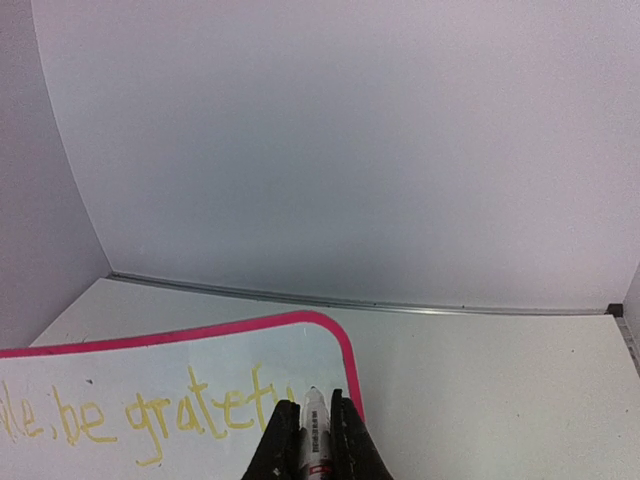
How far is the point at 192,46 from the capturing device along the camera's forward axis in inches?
17.51

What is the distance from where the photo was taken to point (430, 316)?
0.506 metres

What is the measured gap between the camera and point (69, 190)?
2.279ft

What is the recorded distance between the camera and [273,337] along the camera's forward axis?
175 millimetres

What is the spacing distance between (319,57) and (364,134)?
4.69 inches

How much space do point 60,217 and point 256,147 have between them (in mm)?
552

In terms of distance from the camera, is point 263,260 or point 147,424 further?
point 263,260

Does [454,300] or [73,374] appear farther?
[454,300]

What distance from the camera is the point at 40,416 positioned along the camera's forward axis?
0.174 meters

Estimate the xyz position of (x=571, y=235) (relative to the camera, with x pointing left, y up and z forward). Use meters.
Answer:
(-0.377, 0.009, 0.407)

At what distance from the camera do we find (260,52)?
42.4cm

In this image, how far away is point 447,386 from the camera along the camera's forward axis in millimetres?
390

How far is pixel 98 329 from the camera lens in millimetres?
588

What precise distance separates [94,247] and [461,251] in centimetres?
84.3

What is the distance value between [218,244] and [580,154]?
61.2cm

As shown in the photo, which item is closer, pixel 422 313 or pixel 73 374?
pixel 73 374

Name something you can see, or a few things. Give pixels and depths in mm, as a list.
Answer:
- white marker (315, 431): 75 mm

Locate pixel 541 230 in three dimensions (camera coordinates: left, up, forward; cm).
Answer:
(-32.8, 1.6, 42.2)
